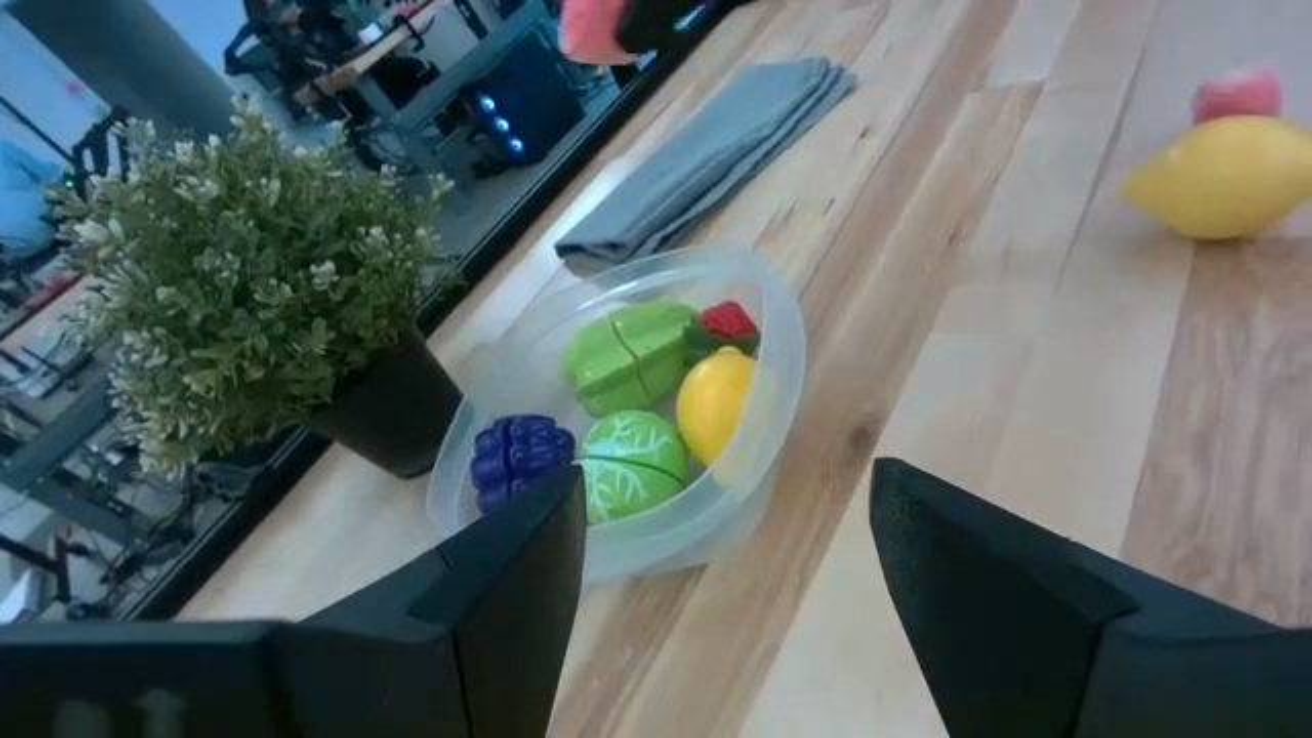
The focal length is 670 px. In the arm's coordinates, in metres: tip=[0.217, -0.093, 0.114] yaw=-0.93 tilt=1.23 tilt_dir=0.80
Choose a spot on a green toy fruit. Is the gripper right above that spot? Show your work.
Green toy fruit: at (630, 452)
Spot straight below the gripper: below the picture
Error right in the picture ~ -0.068 m
Error up in the picture ~ 0.109 m
Picture right, in the arm's axes = (cos(yaw), sin(yaw)) = (cos(-0.93), sin(-0.93)) = (0.598, -0.802)
Picture up, in the arm's axes = (-sin(yaw), cos(yaw)) = (0.802, 0.598)
Move = error right * picture right + error up * picture up = -0.068 * (0.598, -0.802) + 0.109 * (0.802, 0.598) = (0.047, 0.120) m
Target = tip + move = (0.217, -0.093) + (0.047, 0.120) = (0.264, 0.027) m
Length of the move = sqrt(0.047**2 + 0.120**2) = 0.129 m
Lined up (within 0.02 m)? 0.129 >= 0.02, so no
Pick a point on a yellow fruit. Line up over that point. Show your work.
Yellow fruit: at (718, 382)
Spot straight below the gripper: below the picture
Error right in the picture ~ -0.028 m
Error up in the picture ~ 0.131 m
Picture right, in the arm's axes = (cos(yaw), sin(yaw)) = (cos(-0.93), sin(-0.93)) = (0.598, -0.802)
Picture up, in the arm's axes = (-sin(yaw), cos(yaw)) = (0.802, 0.598)
Move = error right * picture right + error up * picture up = -0.028 * (0.598, -0.802) + 0.131 * (0.802, 0.598) = (0.088, 0.101) m
Target = tip + move = (0.217, -0.093) + (0.088, 0.101) = (0.305, 0.008) m
Length of the move = sqrt(0.088**2 + 0.101**2) = 0.134 m
Lined up already (within 0.02 m)? 0.134 >= 0.02, so no
